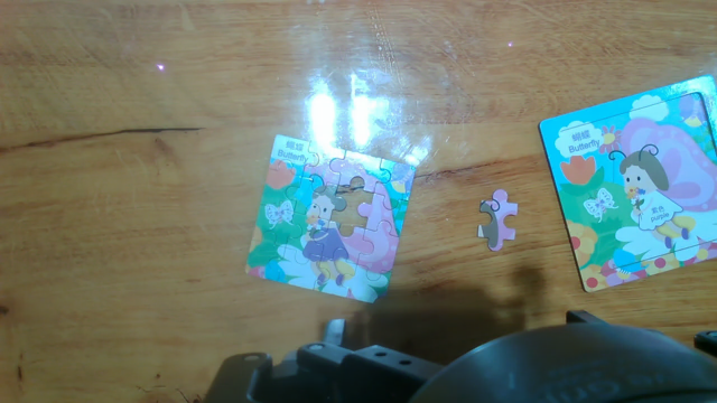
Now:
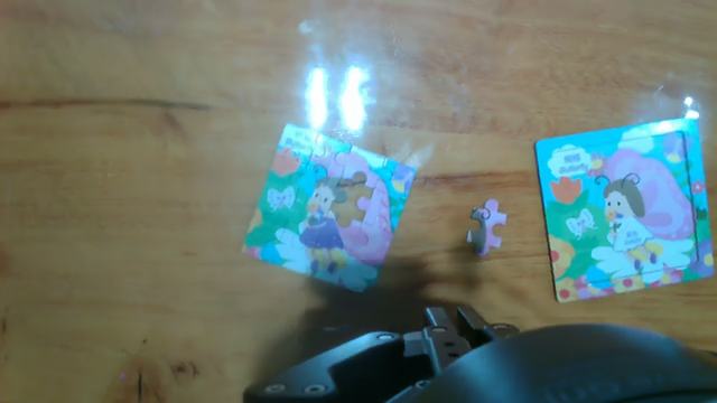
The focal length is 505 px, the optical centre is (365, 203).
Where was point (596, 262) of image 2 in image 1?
[622, 244]
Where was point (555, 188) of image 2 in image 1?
[566, 170]
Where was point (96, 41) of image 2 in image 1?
[82, 78]
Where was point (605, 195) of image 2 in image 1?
[622, 171]
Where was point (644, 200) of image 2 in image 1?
[667, 172]
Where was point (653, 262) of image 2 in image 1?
[686, 238]
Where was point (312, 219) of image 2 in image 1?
[313, 232]
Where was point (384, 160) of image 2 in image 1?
[381, 162]
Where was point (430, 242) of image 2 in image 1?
[440, 241]
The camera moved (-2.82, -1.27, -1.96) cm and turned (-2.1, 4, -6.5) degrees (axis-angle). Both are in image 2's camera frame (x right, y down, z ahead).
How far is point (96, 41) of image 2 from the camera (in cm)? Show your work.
Same point in image 1: (82, 78)
Lens distortion: small
Corrected for the turn = (82, 78) rotated by (2.1, -4, 6.5) degrees = (48, 17)
Parallax in x = 48 - 96 = -48 px
Pixels from centre = 48 - 365 = -317 px
Depth = (focal length × move right - pixels from centre × move ahead) / parallax = (505 × (-2.82) - (-317) × (-1.96)) / (-48) = (-1424.1 - 621.32) / (-48) = -2045.42 / (-48) = 42.6 cm
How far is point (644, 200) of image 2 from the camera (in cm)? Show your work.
Same point in image 1: (667, 172)
Lens distortion: small
Corrected for the turn = (667, 172) rotated by (2.1, -4, 6.5) degrees = (624, 186)
Parallax in x = 624 - 644 = -20 px
Pixels from centre = 624 - 365 = 259 px
Depth = (focal length × move right - pixels from centre × move ahead) / parallax = (505 × (-2.82) - 259 × (-1.96)) / (-20) = (-1424.1 - (-507.64)) / (-20) = -916.46 / (-20) = 45.8 cm
